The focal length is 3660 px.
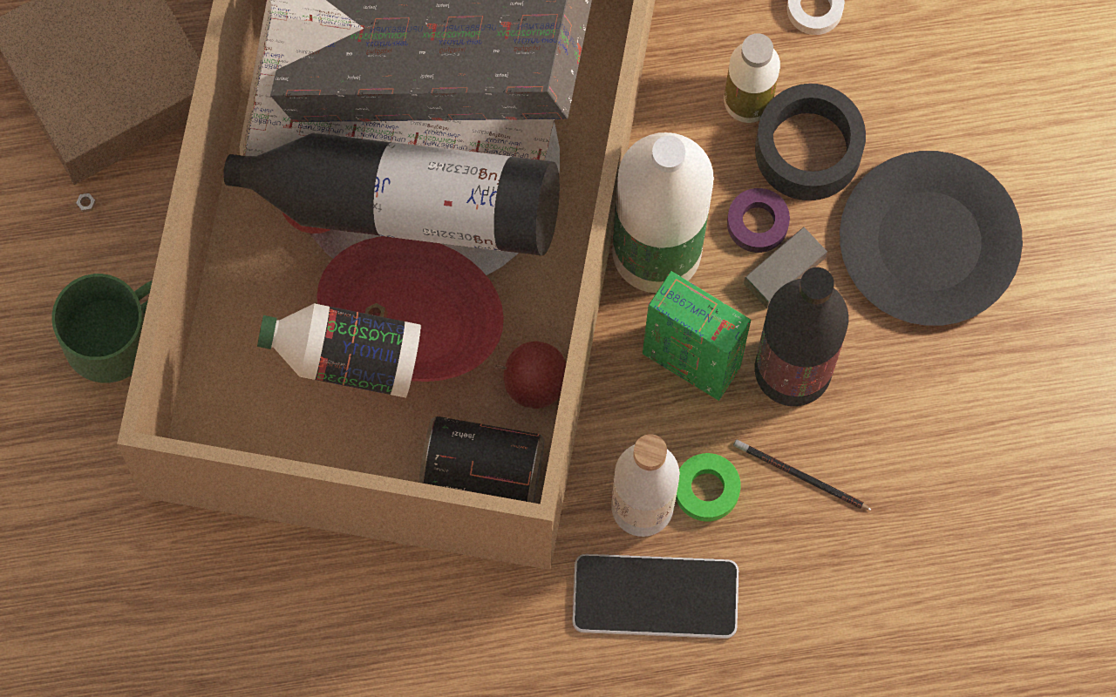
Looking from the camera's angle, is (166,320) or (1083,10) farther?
(1083,10)

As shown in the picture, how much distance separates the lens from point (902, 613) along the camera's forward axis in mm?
3501

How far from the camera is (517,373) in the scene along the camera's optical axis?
3.496m

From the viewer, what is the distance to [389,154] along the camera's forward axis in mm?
3390

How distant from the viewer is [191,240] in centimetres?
346.1

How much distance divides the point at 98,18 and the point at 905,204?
811mm

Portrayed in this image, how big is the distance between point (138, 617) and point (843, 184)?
805 millimetres

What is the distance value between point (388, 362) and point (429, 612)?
27.0cm

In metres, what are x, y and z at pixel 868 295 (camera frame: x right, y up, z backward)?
(0.303, 0.051, -3.566)

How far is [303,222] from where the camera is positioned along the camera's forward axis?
3422 mm

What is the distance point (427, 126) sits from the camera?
3.467 metres

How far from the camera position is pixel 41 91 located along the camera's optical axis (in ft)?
11.667

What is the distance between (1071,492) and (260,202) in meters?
0.840

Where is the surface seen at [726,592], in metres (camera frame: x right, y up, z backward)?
(0.161, -0.233, -3.497)

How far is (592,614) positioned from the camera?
3490mm

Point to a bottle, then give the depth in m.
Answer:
[407,191], 3.372 m
